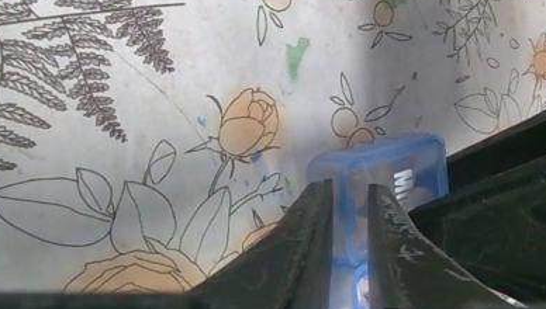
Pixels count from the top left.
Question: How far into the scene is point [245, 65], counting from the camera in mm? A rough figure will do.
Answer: 156mm

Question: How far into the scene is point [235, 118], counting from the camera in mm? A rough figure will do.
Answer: 155mm

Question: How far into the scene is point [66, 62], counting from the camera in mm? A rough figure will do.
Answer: 132mm

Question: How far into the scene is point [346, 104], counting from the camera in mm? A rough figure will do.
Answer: 175mm

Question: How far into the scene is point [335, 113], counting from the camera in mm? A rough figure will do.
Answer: 173mm

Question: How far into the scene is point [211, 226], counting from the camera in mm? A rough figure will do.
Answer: 154mm

